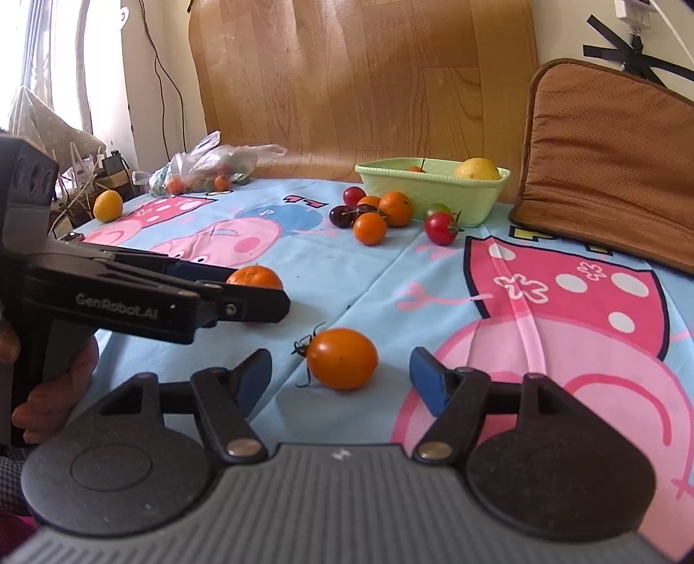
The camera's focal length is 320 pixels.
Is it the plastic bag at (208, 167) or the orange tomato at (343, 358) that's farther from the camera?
plastic bag
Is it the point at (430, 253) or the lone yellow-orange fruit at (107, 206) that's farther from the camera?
lone yellow-orange fruit at (107, 206)
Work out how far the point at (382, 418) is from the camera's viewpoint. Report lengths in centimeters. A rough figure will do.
14
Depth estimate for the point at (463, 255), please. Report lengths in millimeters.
258
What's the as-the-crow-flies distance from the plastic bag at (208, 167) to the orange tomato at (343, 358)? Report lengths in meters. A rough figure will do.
0.55
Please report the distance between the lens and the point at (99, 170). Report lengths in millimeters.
691
